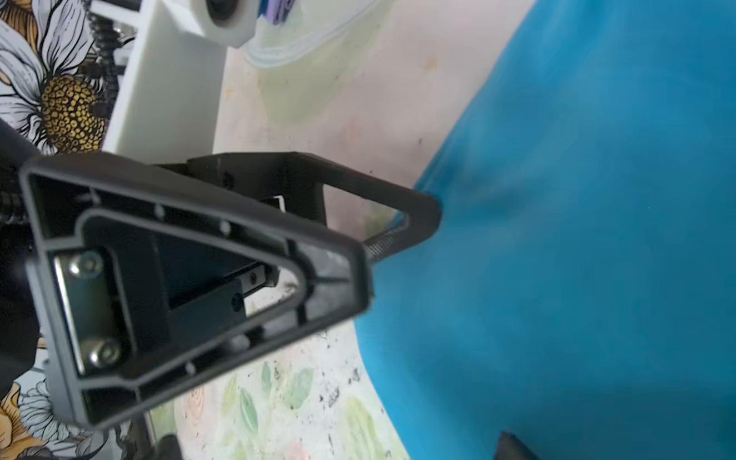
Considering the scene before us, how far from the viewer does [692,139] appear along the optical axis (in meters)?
0.099

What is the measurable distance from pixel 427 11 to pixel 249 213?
176 millimetres

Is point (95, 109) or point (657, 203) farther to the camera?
point (95, 109)

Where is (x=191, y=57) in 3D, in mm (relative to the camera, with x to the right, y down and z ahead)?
(-69, -62, 141)

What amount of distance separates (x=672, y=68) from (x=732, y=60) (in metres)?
0.011

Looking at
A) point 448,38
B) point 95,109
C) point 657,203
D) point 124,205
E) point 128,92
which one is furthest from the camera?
point 95,109

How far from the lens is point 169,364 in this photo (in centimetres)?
8.4

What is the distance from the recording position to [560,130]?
12.4 centimetres

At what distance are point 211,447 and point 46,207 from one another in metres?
0.286

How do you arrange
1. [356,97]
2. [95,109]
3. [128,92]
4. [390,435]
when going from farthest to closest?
1. [95,109]
2. [356,97]
3. [390,435]
4. [128,92]

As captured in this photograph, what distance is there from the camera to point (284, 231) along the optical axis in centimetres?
7.8

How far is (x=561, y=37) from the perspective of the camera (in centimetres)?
12.8

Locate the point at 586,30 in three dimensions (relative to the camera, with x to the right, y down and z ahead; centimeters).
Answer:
(6.6, -5.7, 12.2)

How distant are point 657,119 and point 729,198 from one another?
0.078 feet

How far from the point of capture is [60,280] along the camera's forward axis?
0.081 metres

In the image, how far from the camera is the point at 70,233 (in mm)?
80

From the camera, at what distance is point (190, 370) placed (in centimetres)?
8.6

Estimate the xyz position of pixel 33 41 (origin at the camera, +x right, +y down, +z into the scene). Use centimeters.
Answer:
(-42.4, -22.3, 44.5)

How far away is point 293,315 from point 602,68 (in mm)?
110

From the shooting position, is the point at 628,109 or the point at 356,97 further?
the point at 356,97

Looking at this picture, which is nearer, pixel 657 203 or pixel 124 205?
pixel 124 205

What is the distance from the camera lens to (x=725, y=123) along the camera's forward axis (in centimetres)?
9.6

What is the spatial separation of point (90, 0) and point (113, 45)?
0.014 m
